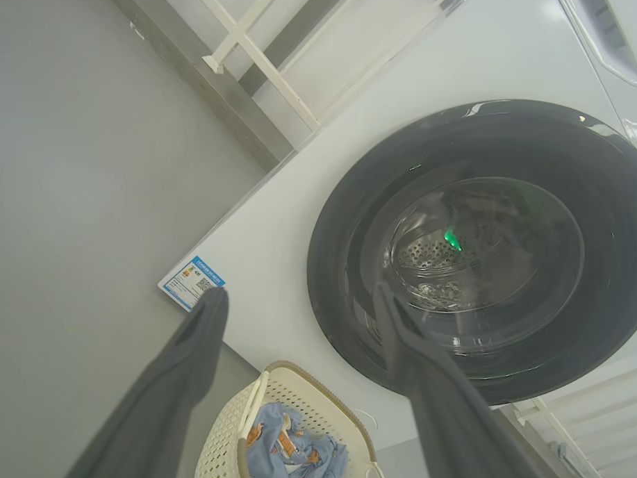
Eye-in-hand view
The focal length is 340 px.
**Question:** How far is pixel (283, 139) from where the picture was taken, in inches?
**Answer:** 53.5

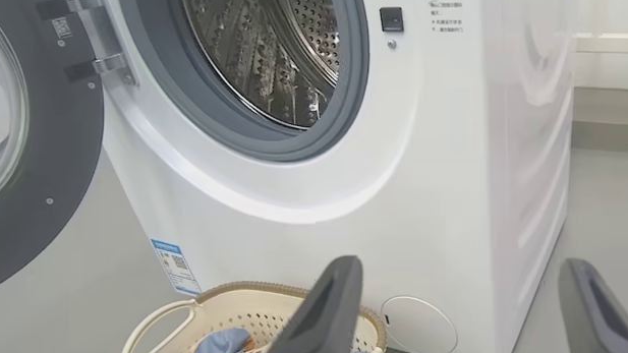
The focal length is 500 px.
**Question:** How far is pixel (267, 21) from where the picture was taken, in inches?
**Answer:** 35.4

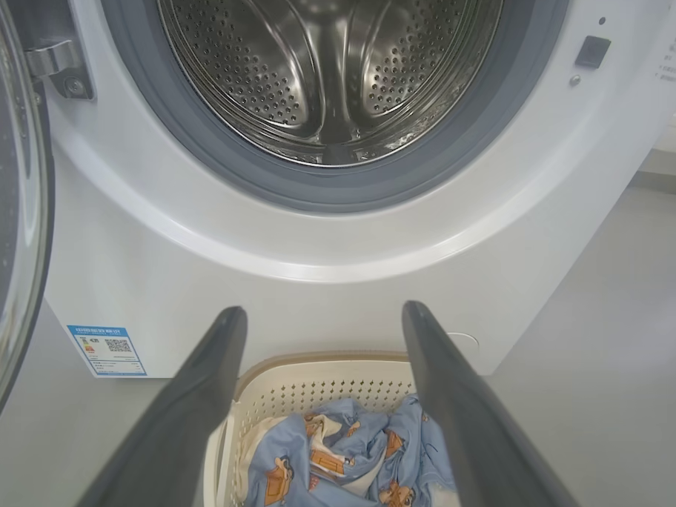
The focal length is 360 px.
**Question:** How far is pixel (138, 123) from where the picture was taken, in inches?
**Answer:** 11.7

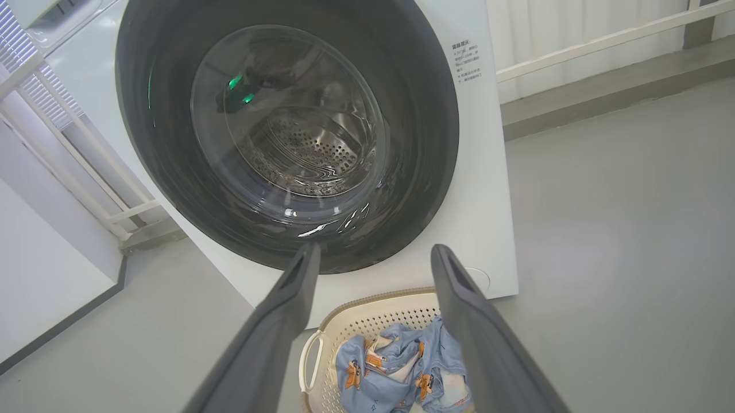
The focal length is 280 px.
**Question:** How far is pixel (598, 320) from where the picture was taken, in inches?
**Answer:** 19.4

